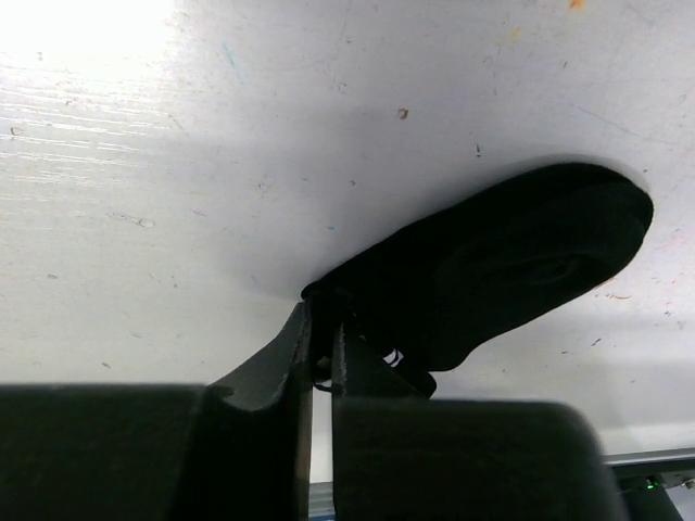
Point (356,165) appears at a camera distance of 11 cm.
Point (223,107) sits 10 cm from the camera.
Looking at point (71,32) and point (53,290), the camera sits closer to point (71,32).
The z-distance from the camera to point (362,112) is 10 cm.
Depth-wise, of point (355,218) and point (393,96), the nearer is point (393,96).
